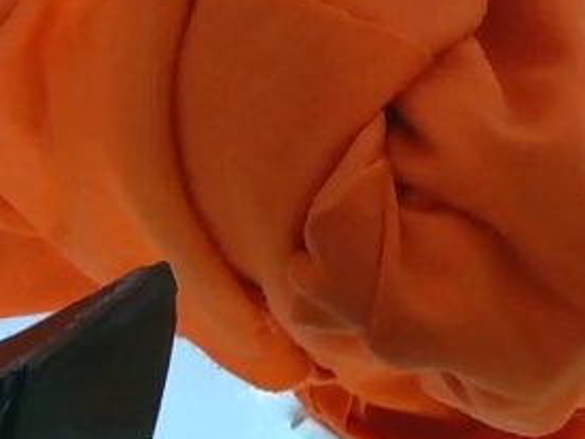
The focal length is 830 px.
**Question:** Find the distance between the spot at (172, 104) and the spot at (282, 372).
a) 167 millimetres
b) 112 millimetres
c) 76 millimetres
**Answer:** c

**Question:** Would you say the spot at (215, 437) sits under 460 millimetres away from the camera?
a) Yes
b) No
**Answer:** a

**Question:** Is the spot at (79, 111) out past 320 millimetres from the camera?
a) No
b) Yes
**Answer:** a

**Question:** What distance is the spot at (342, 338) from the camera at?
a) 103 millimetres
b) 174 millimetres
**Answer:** b

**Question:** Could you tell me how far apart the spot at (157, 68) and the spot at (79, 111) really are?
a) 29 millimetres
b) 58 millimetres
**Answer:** a

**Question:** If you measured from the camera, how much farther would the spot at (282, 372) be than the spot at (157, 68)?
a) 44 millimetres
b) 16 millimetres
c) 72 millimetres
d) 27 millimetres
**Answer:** a

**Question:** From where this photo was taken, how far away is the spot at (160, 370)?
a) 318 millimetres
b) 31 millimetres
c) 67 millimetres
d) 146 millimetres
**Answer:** d

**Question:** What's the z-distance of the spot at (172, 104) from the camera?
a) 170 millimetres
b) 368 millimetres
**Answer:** a

